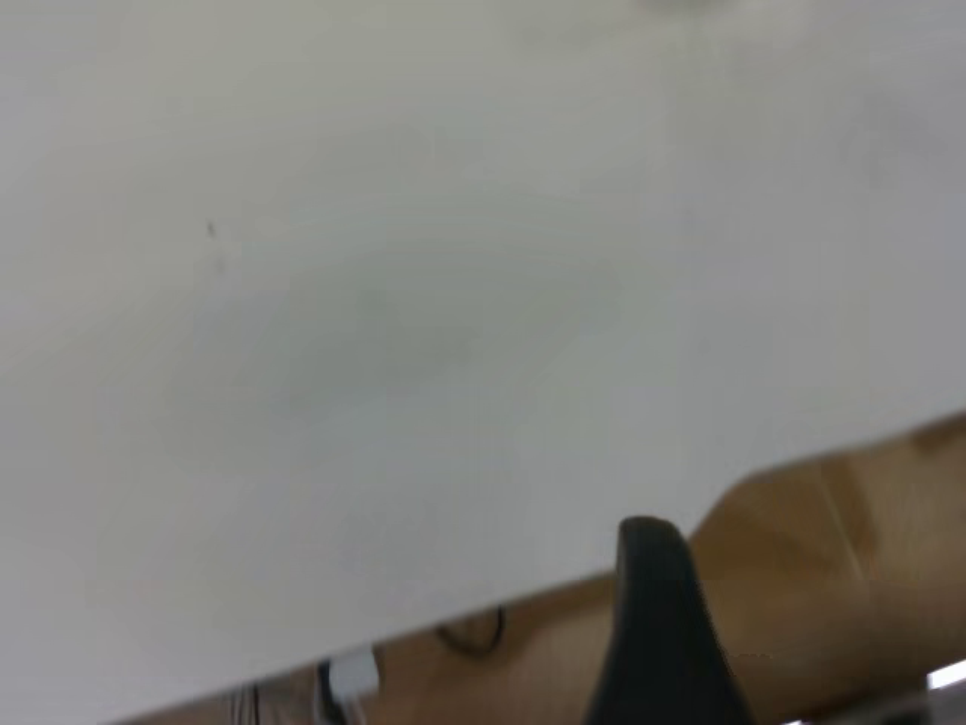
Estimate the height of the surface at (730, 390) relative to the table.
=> around 0.0 centimetres
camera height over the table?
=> around 45.9 centimetres
